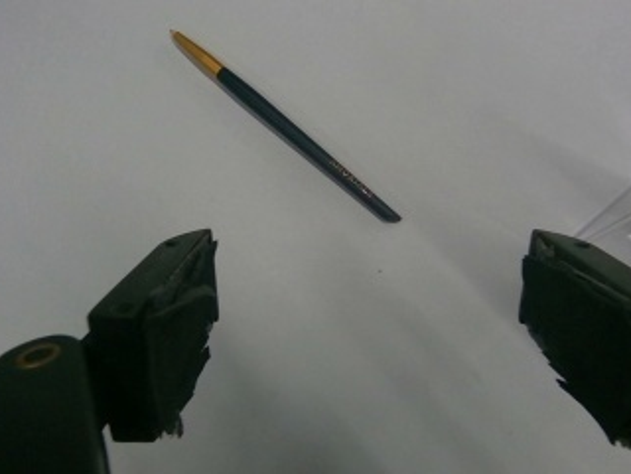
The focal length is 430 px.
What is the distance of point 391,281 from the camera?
0.17 meters

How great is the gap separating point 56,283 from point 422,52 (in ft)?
0.64

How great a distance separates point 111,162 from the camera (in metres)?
0.20

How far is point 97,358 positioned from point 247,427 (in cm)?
10.9

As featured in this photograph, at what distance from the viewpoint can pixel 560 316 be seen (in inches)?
3.27

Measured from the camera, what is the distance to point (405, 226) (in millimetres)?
178

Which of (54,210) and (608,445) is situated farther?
(54,210)

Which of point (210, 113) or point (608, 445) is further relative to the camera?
point (210, 113)

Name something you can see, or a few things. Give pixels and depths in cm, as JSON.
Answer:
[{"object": "pencil", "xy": [286, 123], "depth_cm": 19.4}]

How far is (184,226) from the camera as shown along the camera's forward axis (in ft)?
0.62

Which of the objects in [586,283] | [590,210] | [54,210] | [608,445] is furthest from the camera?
[54,210]

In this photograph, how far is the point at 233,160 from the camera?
0.20 m

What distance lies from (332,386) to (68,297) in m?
0.12

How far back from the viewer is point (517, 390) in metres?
0.16

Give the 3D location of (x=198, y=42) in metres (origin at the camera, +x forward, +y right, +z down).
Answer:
(0.216, -0.059, -0.098)

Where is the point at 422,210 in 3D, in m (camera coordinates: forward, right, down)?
(0.179, 0.045, -0.011)

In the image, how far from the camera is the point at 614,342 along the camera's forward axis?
2.73 inches

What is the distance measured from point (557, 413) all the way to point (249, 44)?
0.21m
